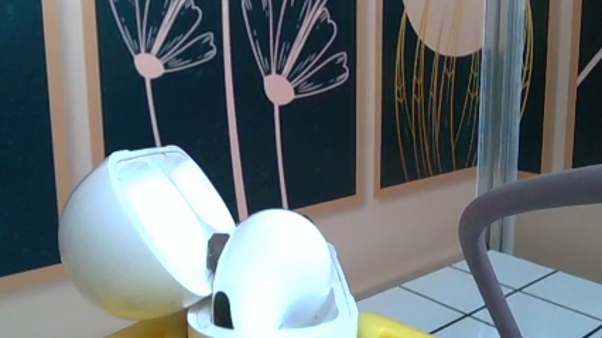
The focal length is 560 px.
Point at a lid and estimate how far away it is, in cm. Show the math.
Position in the image: (139, 222)
Opposite edges: (103, 163), (185, 307)
Size in pixels = √((185 - 103)² + (307 - 163)²) = 166 px
Actual size ≈ 2.2 cm
Depth = focal length · actual size / size in pixels = 560 · 2.2 / 166 = 7.4 cm
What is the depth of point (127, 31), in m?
0.488
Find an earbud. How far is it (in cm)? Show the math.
Position in the image: (274, 267)
Opposite edges: (215, 272), (332, 272)
Size in pixels = 332 - 215 = 117 px
Actual size ≈ 1.6 cm
Depth = focal length · actual size / size in pixels = 560 · 1.6 / 117 = 7.7 cm
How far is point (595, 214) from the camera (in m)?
0.732
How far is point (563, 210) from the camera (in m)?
0.769
